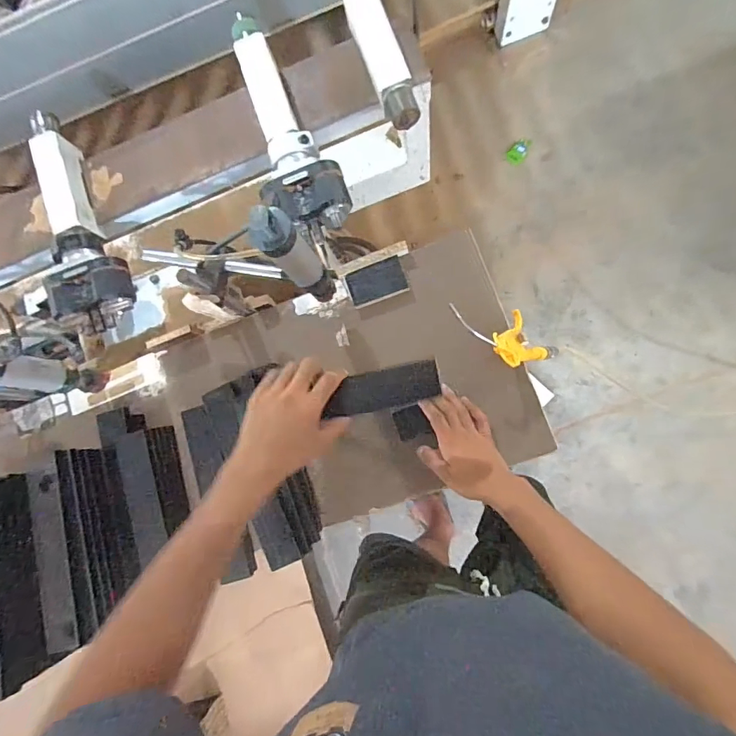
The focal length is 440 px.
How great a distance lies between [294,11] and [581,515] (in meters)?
1.68

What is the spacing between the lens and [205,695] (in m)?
1.35

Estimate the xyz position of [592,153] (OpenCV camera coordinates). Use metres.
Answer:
(0.743, -0.711, 1.455)

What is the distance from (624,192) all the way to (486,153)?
0.48 meters

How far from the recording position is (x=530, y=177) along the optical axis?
1519 millimetres

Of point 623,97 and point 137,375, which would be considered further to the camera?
point 623,97

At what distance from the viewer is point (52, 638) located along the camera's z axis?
623 mm

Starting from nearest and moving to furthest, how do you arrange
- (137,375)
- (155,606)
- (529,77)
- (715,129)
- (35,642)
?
1. (155,606)
2. (35,642)
3. (137,375)
4. (715,129)
5. (529,77)

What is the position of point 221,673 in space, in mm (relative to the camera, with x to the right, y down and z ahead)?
(-457, 953, 1372)

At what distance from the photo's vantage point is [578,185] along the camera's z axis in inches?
59.89

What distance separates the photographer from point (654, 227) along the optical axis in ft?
4.78

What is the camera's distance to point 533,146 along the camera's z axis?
4.817ft

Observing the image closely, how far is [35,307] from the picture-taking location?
1.14m

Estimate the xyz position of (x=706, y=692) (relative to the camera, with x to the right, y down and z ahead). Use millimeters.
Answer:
(289, 278, 375)

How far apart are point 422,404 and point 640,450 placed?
1157mm

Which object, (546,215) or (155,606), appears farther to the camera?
(546,215)

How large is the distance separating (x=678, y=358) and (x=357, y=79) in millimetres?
1236

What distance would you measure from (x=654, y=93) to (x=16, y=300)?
1.90m

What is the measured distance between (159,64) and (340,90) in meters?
1.18

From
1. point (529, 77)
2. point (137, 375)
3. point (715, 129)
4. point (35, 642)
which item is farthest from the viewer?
point (529, 77)

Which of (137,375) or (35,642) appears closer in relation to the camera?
(35,642)

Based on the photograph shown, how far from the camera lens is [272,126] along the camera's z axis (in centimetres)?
75.6

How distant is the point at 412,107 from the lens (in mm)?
732
